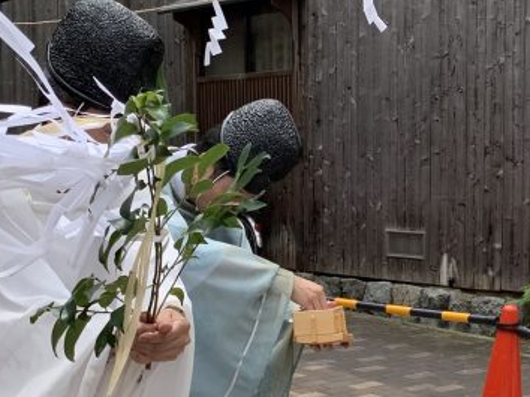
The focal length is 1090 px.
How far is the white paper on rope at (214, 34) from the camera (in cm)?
510.0
